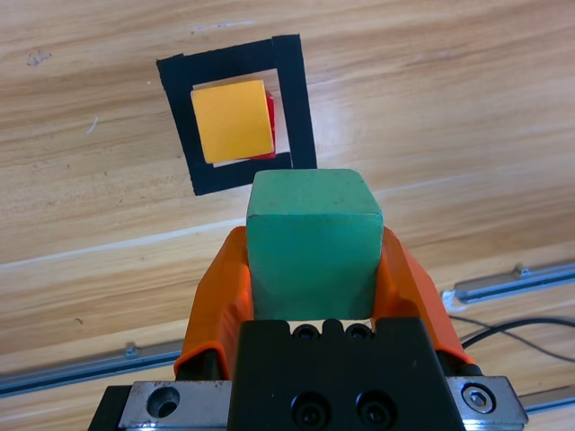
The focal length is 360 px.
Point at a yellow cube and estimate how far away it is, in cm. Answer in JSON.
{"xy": [232, 118], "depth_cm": 18.7}
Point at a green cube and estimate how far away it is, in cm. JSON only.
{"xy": [313, 242], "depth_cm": 10.8}
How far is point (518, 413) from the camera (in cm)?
7.1
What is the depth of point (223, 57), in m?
0.249
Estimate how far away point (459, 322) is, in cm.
37.0
